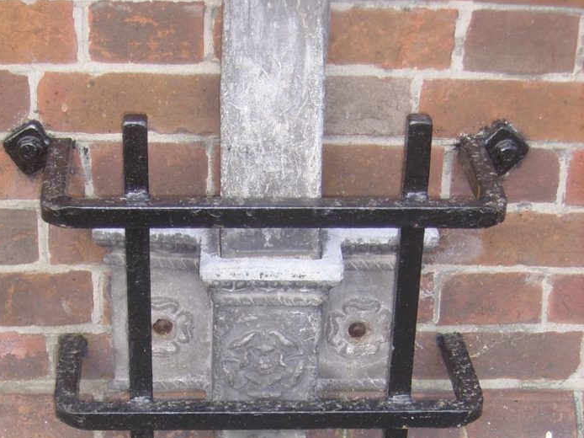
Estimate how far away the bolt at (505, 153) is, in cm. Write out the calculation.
Edges: (504, 138), (510, 166)
Physical size ≈ 2.8 cm
Size in pixels = √((510 - 504)² + (166 - 138)²) = 29 px
Focal length ≈ 1590 px
Distance = focal length × physical size / size in pixels = 1590 × 2.8 / 29 = 153.5 cm
